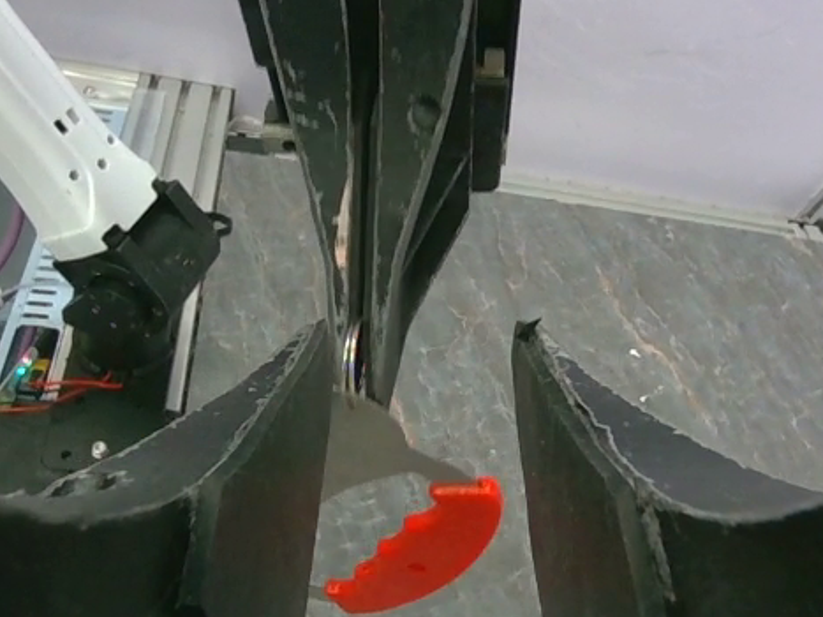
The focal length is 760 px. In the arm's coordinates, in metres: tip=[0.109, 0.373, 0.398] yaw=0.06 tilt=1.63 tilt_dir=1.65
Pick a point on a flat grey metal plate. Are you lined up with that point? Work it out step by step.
Flat grey metal plate: at (370, 448)
Going straight down, the gripper lands: below the image
Gap right in the image: about 0.006 m
Gap up in the image: about 0.013 m
Image right, in the arm's axes = (cos(yaw), sin(yaw)) = (cos(0.06), sin(0.06)) = (0.998, 0.060)
Image up, in the arm's axes = (-sin(yaw), cos(yaw)) = (-0.060, 0.998)
Move = gap right * image right + gap up * image up = 0.006 * (0.998, 0.060) + 0.013 * (-0.060, 0.998) = (0.005, 0.013) m
Goal = tip + move = (0.109, 0.373) + (0.005, 0.013) = (0.114, 0.386) m
Length of the move = sqrt(0.005^2 + 0.013^2) = 0.014 m
Lined up (within 0.02 m)? 0.014 < 0.02, so yes
